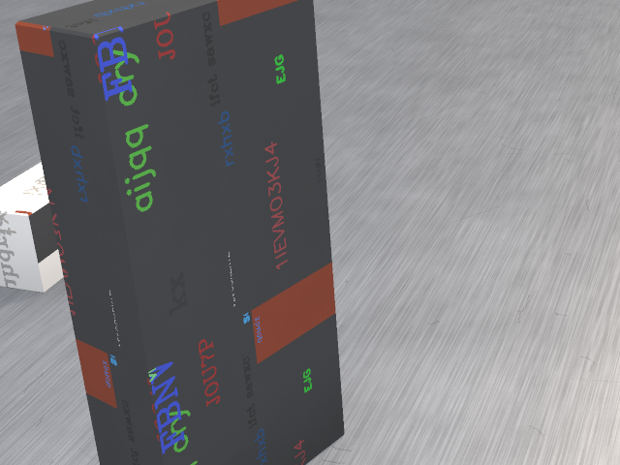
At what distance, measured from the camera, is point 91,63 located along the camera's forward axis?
10.89 inches

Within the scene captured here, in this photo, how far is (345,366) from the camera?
44.7 cm

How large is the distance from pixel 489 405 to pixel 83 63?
0.218 meters

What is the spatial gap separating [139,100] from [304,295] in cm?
10.5

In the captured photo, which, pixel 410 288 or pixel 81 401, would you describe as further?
pixel 410 288

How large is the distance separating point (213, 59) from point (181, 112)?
0.019 meters

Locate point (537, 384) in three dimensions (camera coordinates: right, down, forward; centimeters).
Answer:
(9.1, 6.1, 42.4)

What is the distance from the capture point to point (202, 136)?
30.9cm

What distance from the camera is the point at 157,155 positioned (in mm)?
297

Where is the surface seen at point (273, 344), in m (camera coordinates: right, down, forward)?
(-0.012, 0.038, 0.357)

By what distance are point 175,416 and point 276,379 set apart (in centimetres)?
4.6

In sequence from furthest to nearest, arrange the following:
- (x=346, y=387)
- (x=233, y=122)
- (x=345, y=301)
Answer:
(x=345, y=301) > (x=346, y=387) > (x=233, y=122)

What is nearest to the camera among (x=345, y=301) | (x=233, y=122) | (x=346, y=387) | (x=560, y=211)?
(x=233, y=122)

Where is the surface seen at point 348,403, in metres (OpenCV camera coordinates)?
(0.015, 0.068, 0.422)

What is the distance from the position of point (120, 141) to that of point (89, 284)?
5.3 cm

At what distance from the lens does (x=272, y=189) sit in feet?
1.110

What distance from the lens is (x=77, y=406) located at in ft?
1.425

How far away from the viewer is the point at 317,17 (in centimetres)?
100.3

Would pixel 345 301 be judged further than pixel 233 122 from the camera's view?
Yes

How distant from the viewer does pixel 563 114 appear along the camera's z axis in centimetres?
70.9

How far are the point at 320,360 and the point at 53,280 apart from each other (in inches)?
8.06

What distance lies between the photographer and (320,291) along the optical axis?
0.370 metres

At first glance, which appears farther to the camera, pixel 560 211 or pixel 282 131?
pixel 560 211
